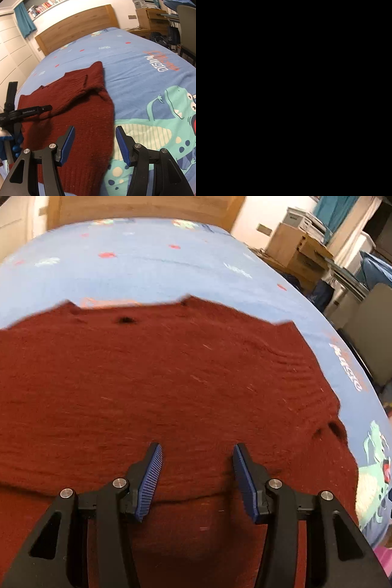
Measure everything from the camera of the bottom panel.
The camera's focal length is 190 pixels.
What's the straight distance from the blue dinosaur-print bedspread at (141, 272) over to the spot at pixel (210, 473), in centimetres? ~48.2cm
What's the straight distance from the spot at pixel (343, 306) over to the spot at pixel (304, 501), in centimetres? ~184.5cm
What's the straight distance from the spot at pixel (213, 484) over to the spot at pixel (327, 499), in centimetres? ~7.7cm
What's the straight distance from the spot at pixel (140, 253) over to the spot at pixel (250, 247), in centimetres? ~145.7cm
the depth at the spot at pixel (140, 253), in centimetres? ~46.6cm
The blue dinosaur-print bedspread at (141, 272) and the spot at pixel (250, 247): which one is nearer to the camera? The blue dinosaur-print bedspread at (141, 272)
